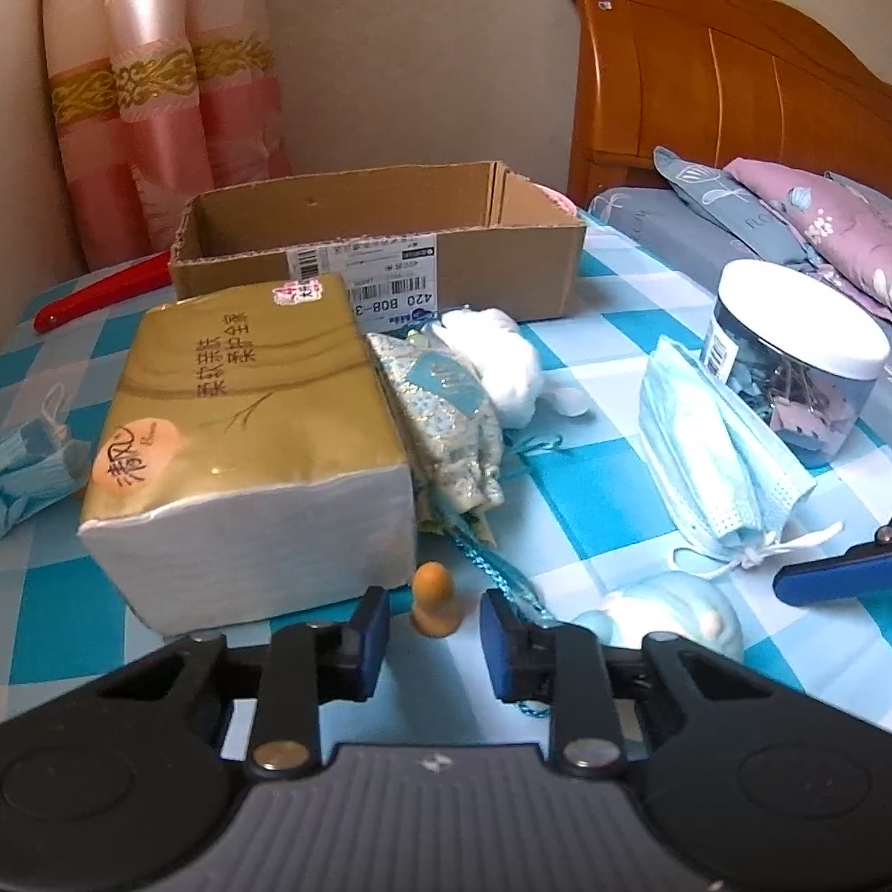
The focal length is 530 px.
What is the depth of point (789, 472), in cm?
15.4
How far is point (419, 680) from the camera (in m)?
0.155
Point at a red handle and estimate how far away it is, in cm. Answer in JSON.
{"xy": [102, 293], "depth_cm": 33.9}
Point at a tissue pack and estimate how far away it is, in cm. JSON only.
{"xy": [250, 439], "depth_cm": 14.1}
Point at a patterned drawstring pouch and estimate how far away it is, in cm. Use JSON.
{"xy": [449, 418], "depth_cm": 18.0}
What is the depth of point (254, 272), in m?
0.230
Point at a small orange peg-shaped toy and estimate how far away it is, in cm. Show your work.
Pixel: (434, 602)
Endpoints: (412, 599), (457, 599)
Apparent size = 457 - 412 = 45 px
Actual size ~ 1.4 cm
Distance = focal length * actual size / apparent size = 530 * 1.4 / 45 = 16.5 cm
